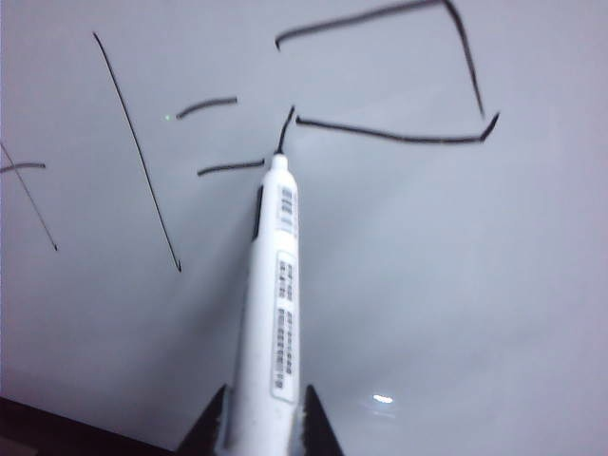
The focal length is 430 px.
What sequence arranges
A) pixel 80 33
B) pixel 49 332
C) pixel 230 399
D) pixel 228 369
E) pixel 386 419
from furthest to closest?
1. pixel 49 332
2. pixel 228 369
3. pixel 386 419
4. pixel 80 33
5. pixel 230 399

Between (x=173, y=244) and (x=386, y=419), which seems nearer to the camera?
(x=173, y=244)

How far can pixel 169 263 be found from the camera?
0.247 meters

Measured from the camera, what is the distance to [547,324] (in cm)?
18.4

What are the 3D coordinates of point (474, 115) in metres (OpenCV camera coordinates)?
(0.056, -0.038, 0.147)

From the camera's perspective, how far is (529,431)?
22.3 cm

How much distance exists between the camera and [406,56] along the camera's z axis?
0.144 m

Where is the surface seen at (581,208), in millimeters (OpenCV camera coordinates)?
(96, -6, 152)

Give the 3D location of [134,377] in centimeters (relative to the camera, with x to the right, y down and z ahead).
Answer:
(-14.0, 12.1, 34.8)

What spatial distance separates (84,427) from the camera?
46.7cm

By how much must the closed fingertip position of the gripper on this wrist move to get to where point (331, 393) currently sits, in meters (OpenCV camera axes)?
(0.022, 0.065, 0.168)

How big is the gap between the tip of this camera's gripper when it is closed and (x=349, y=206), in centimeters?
10.3

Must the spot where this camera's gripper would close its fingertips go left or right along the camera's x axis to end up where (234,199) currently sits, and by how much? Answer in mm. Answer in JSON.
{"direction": "left", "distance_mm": 27}

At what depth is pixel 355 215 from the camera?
0.186m

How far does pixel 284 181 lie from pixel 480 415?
0.167 meters

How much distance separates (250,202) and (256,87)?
5.5 cm

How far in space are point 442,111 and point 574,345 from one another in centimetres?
11.8

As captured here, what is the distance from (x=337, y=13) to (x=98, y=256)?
0.207 meters

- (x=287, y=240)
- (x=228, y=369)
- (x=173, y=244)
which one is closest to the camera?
(x=287, y=240)

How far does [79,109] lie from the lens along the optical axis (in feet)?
0.675

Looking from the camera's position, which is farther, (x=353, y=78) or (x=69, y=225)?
(x=69, y=225)

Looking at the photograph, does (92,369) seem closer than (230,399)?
No

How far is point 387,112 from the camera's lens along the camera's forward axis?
0.157m

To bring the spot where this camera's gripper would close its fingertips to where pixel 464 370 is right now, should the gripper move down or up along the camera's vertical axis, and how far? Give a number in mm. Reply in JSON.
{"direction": "down", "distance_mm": 34}

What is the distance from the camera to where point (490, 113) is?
0.145 m

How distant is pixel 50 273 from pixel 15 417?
1.007 feet

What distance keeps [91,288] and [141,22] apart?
19.0 cm
